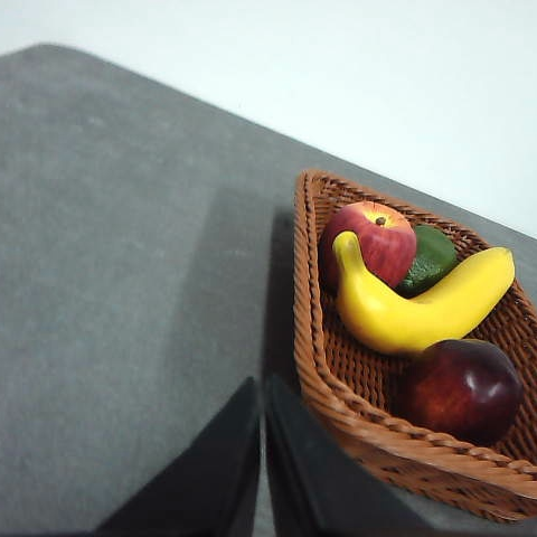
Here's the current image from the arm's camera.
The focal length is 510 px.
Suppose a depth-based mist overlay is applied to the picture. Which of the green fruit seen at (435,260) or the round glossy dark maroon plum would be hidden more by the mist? the green fruit
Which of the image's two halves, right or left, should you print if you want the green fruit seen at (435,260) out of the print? left
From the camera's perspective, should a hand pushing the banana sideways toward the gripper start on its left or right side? right
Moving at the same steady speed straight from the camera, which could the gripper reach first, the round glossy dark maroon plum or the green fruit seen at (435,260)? the round glossy dark maroon plum
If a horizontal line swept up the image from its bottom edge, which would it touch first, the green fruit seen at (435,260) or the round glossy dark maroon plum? the round glossy dark maroon plum
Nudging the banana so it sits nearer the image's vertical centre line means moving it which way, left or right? left
